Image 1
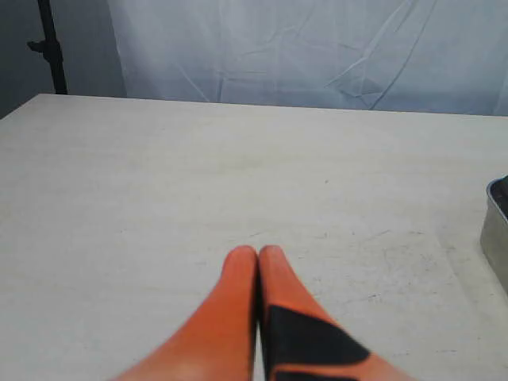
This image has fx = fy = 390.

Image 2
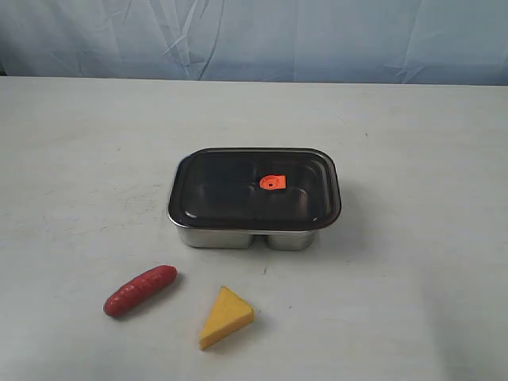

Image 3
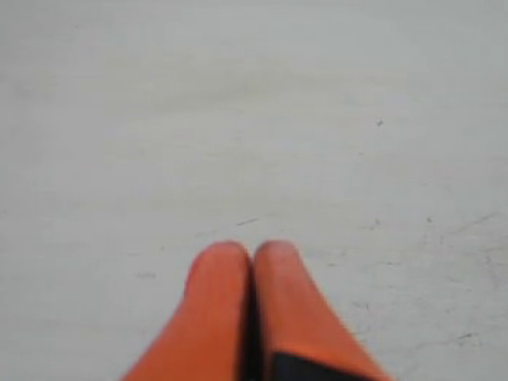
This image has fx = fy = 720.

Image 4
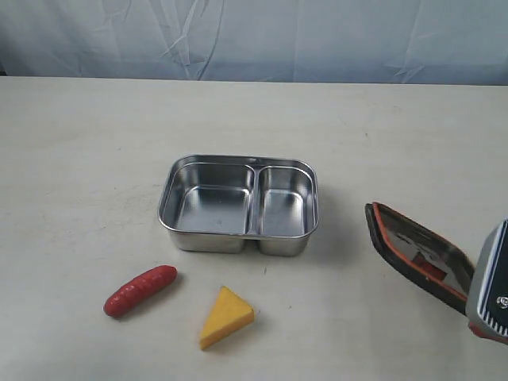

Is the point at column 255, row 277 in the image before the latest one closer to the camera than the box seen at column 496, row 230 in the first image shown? Yes
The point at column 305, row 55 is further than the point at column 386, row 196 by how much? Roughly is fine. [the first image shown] 0.23 meters
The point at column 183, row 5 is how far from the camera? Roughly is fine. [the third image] 0.63 meters
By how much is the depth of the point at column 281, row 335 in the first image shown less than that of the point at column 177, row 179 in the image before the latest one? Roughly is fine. 0.36 meters
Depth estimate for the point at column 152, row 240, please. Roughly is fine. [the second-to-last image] 0.39 meters
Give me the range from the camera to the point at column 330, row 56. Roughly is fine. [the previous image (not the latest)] 0.56 meters
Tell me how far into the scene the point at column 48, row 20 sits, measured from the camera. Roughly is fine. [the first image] 0.69 meters
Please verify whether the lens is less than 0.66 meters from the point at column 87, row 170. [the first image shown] Yes
